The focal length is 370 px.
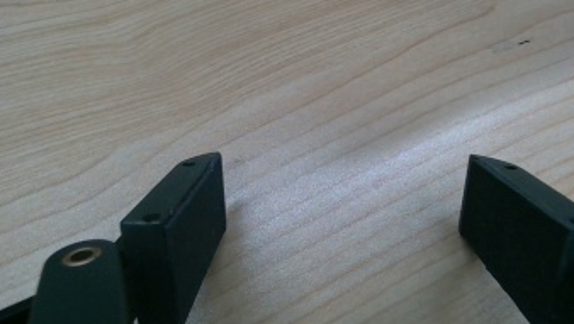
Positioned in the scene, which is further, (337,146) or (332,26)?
(332,26)

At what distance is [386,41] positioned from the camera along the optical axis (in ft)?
0.456

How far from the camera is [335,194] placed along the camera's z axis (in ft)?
0.359

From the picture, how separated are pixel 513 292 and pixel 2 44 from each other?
0.186m

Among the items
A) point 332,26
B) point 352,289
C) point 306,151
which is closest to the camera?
point 352,289

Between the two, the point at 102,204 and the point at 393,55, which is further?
the point at 393,55

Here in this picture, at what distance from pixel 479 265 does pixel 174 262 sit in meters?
0.080

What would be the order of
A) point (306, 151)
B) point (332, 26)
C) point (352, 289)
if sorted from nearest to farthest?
point (352, 289), point (306, 151), point (332, 26)

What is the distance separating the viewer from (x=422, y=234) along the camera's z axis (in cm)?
10.2

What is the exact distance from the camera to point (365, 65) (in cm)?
13.3

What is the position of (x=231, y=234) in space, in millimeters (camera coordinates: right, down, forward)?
(-15, 21, 105)

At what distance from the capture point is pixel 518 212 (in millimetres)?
69

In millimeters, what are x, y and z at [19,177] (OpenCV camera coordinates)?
(-83, 5, 117)

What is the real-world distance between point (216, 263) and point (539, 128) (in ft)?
0.365

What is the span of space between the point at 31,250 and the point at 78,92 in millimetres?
56

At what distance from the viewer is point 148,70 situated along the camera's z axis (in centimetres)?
13.7

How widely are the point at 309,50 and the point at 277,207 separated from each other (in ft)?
0.211

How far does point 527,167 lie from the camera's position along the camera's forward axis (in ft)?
0.364

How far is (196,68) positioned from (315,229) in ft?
0.245

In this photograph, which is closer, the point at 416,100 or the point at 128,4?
the point at 416,100

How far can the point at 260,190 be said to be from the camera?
11.1 cm

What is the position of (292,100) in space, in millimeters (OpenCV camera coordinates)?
(2, -21, 127)

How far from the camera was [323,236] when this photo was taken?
103mm
